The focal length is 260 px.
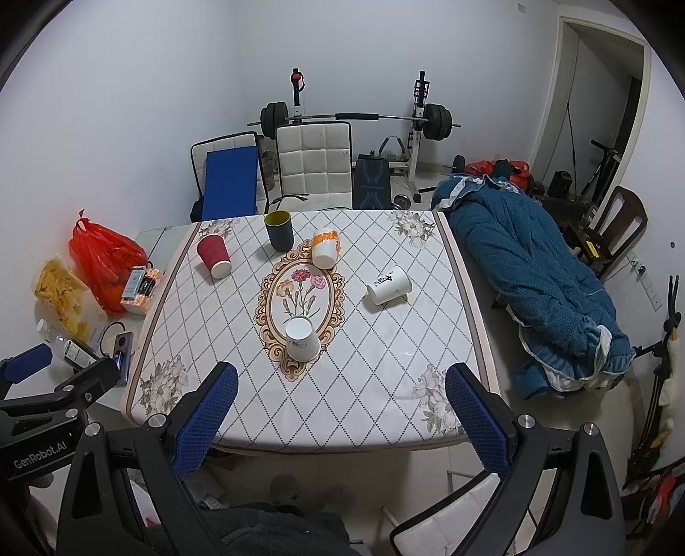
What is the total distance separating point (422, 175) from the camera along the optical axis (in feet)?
7.946

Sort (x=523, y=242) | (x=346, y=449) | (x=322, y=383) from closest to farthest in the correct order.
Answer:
1. (x=346, y=449)
2. (x=322, y=383)
3. (x=523, y=242)

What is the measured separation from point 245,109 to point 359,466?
8.775ft

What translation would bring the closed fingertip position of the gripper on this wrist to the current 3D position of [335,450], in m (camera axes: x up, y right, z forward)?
(-0.267, -0.009, 0.307)

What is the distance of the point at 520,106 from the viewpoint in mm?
1662

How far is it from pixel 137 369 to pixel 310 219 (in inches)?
27.02

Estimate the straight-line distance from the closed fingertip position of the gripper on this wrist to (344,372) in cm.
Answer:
41.6

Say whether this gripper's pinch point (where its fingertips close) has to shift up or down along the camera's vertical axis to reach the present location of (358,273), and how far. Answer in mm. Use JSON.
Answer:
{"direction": "up", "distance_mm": 80}

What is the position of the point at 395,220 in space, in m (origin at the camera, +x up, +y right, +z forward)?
(0.224, 0.180, 0.813)

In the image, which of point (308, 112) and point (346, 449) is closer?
point (346, 449)

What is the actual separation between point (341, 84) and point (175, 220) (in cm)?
173.5

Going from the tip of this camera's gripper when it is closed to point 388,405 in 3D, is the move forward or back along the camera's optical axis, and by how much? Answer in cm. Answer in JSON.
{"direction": "forward", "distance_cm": 34.9}

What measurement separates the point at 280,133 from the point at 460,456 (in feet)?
6.035

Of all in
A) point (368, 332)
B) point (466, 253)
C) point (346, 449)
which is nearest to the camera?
point (346, 449)

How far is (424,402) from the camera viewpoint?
47.5 centimetres

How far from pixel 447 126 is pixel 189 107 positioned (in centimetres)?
182.7

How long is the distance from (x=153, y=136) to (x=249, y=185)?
22.92 inches

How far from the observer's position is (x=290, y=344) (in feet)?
1.650

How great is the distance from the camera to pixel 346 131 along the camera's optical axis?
1.182 meters

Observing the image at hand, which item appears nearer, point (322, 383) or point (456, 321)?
point (322, 383)

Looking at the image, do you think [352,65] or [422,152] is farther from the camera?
[422,152]

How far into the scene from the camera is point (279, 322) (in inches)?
23.64

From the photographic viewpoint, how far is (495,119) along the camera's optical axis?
1.857 meters

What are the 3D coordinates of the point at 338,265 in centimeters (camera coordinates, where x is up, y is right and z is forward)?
(6.6, -0.4, 70.2)

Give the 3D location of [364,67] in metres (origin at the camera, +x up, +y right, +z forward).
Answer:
(1.848, 0.209, 1.590)

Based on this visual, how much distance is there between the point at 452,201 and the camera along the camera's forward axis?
162.2cm

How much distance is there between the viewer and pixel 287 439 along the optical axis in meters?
0.438
